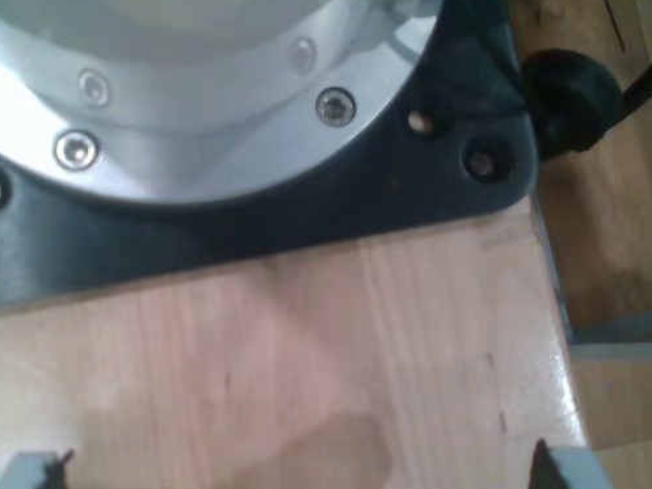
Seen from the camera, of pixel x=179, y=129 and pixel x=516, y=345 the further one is pixel x=516, y=345.
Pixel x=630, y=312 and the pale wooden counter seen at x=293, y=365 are 858 millimeters apart.
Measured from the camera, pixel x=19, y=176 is 160 millimeters away.
